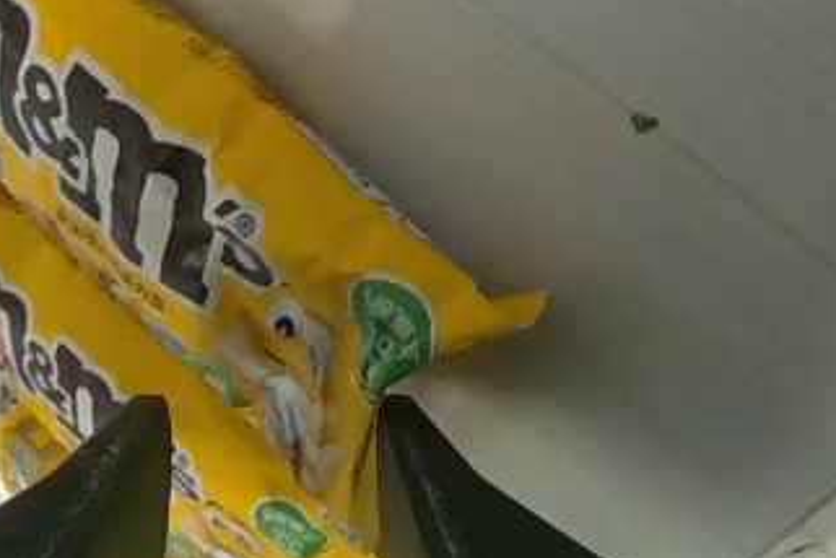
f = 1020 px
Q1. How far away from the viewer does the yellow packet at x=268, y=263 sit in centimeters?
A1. Roughly 13.8 cm.

